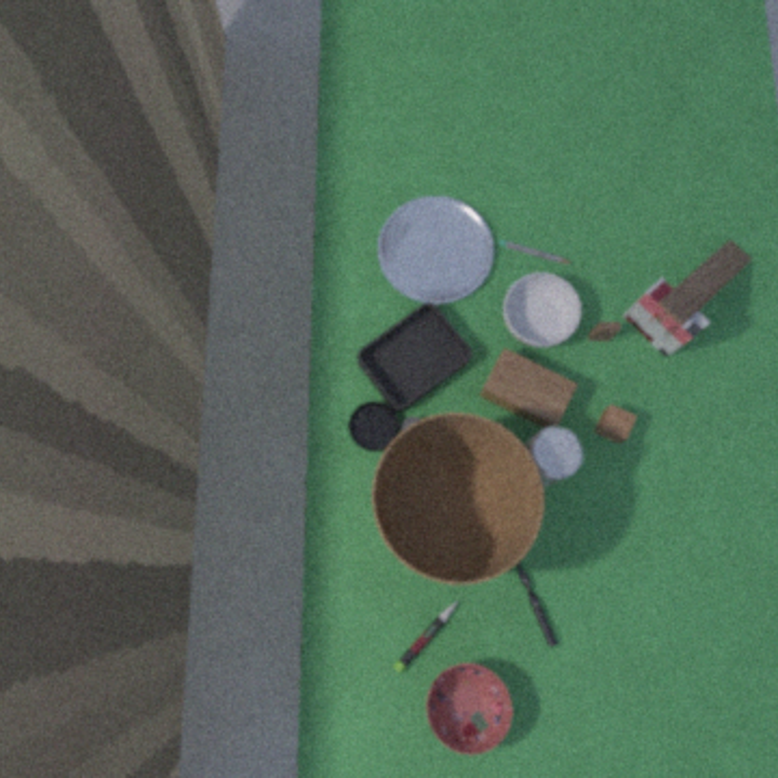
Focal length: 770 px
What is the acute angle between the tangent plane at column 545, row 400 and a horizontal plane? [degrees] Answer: 0
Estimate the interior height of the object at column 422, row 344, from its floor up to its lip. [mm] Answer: 26
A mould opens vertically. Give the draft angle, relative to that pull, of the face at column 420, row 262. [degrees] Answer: 90
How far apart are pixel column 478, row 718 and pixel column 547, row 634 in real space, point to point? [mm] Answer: 143
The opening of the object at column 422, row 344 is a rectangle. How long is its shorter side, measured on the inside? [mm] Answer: 98
